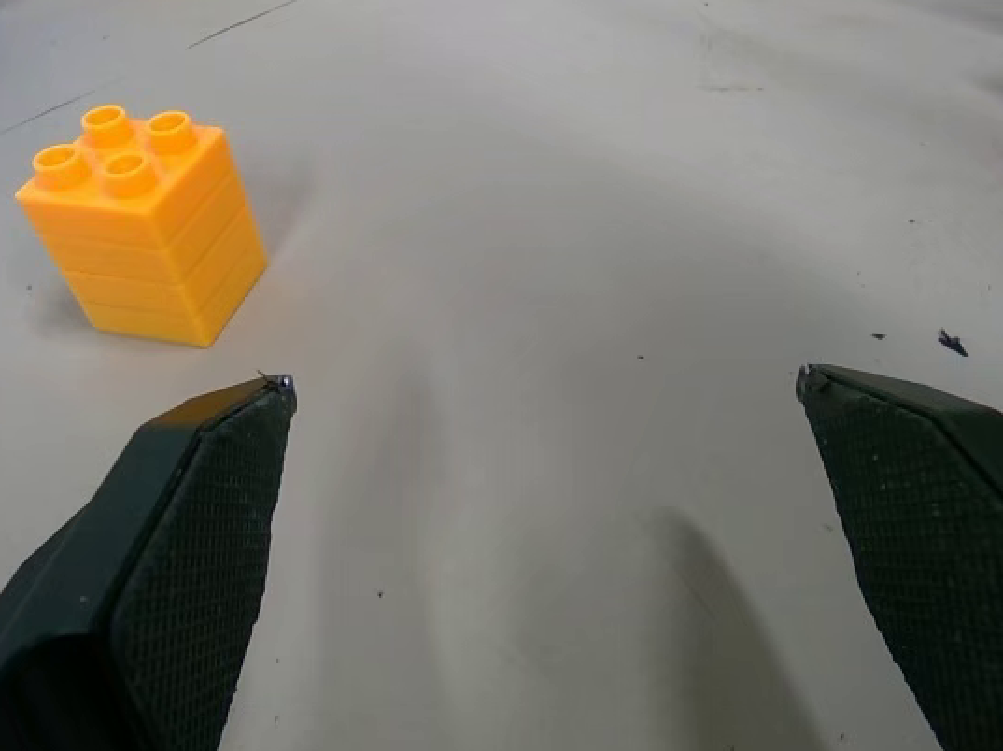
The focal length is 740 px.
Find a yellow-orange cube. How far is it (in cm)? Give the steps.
Pixel: (142, 228)
Edge pixels: (65, 278), (238, 174)
Size in pixels = √((238 − 65)² + (278 − 174)²) = 202 px
True size ≈ 4.0 cm
Depth = focal length × true size / size in pixels = 740 × 4.0 / 202 = 14.7 cm
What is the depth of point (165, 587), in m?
0.06
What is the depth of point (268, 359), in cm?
15.6
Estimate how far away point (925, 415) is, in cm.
7.5
